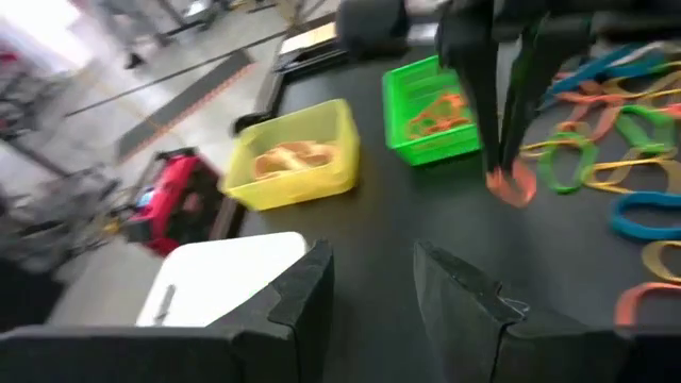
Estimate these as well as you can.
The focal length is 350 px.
Q1. Should the gripper move to the right or to the left in order to pull away from the yellow basket at [322, 123]?
A1. right

Q2. To come in line with the stationary gripper, must the green basket at [415, 84] move to the left?
A2. yes

